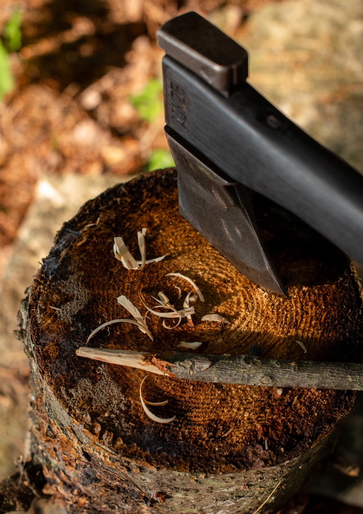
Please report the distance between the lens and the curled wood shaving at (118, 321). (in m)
0.371
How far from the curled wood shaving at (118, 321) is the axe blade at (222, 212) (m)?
0.095
